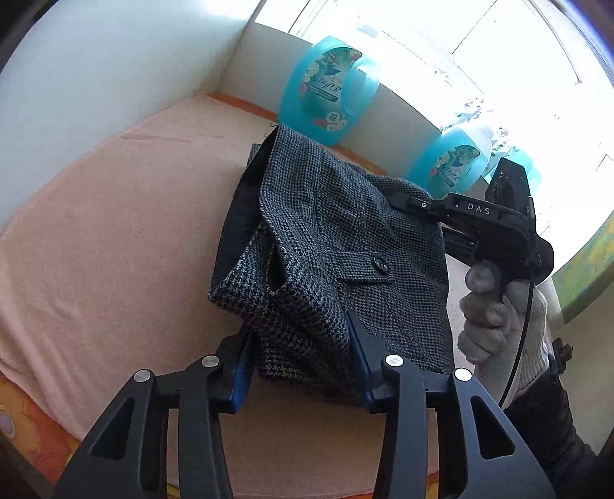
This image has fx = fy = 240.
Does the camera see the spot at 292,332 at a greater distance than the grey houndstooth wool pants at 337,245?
No.
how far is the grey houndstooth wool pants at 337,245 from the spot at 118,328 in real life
157mm.
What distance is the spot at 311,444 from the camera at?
116mm.
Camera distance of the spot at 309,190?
172mm.
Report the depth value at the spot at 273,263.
107mm.
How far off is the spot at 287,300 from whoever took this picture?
91mm.
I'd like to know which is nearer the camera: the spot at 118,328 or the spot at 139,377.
The spot at 139,377.
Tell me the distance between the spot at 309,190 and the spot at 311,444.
178mm.
